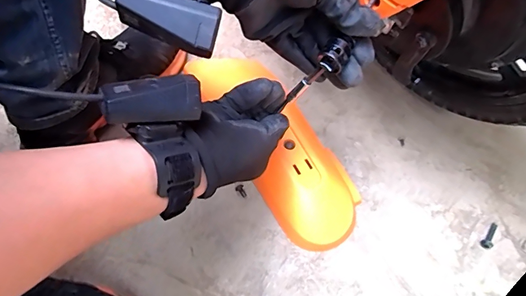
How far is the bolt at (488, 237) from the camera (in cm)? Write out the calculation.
Edge pixels: (497, 224), (482, 247)
Actual span ≈ 3.1 cm
Apparent span = √((497 − 482)² + (247 − 224)²) = 27 px
Focal length ≈ 380 px
Depth = focal length × actual span / apparent span = 380 × 3.1 / 27 = 43.6 cm
